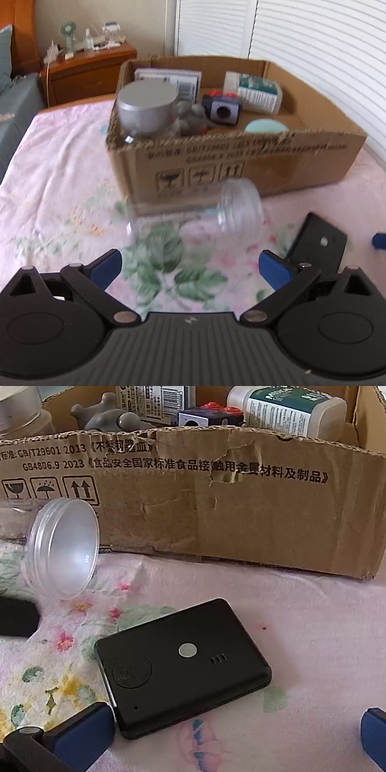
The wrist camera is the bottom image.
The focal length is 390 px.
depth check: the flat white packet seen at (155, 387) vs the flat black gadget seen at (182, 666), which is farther The flat white packet.
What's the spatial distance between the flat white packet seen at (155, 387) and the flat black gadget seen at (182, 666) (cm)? 26 centimeters.
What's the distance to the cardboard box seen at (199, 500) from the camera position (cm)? 18 centimeters.
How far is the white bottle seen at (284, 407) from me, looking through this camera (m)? 0.26 meters.
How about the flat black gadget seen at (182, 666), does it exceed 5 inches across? No.
